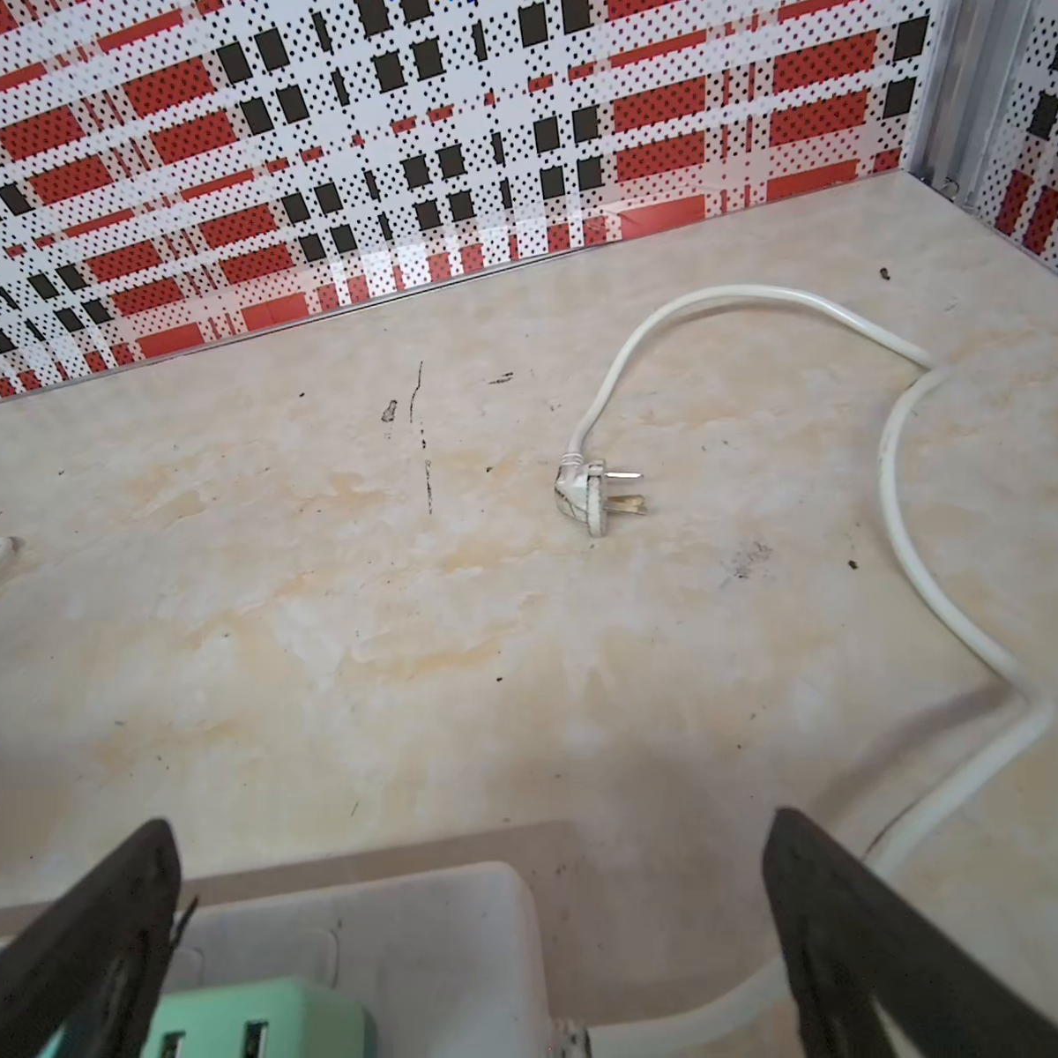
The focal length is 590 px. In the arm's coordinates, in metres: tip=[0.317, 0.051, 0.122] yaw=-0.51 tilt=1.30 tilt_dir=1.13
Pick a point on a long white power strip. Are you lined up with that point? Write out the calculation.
Long white power strip: at (726, 1011)
Where the gripper would land if lowered vertically: (557, 1015)
Error right in the image ≈ 0.047 m
Error up in the image ≈ -0.001 m
Image right, in the arm's axes = (cos(yaw), sin(yaw)) = (cos(-0.51), sin(-0.51)) = (0.873, -0.488)
Image up, in the arm's axes = (-sin(yaw), cos(yaw)) = (0.488, 0.873)
Move = error right × image right + error up × image up = 0.047 × (0.873, -0.488) + (-0.001) × (0.488, 0.873) = (0.041, -0.024) m
New position = tip + move = (0.317, 0.051) + (0.041, -0.024) = (0.358, 0.027) m
Distance to move = √(0.041² + (-0.024)²) = 0.048 m
Lined up (within 0.02 m)? 0.048 ≥ 0.02, so no
